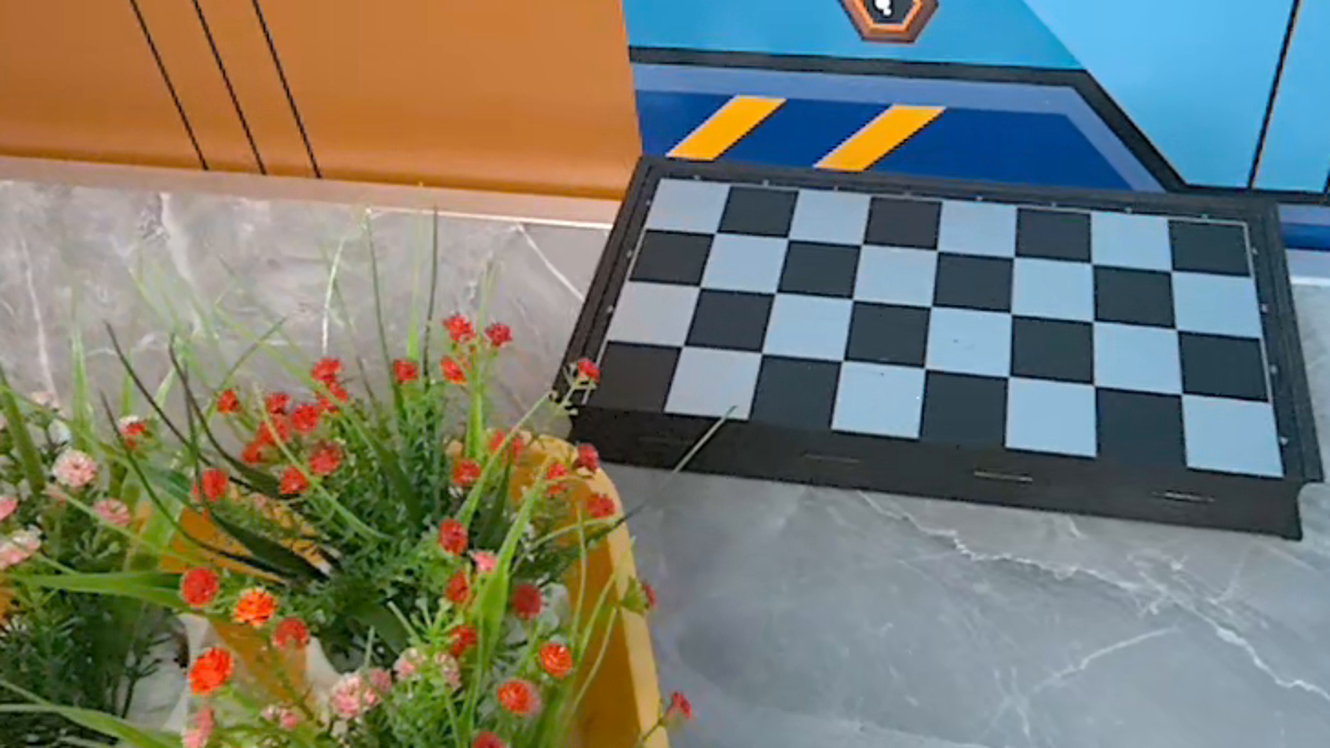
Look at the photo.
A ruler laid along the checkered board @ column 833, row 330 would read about 12.4 inches.
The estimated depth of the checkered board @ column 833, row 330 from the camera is 21.6 inches.
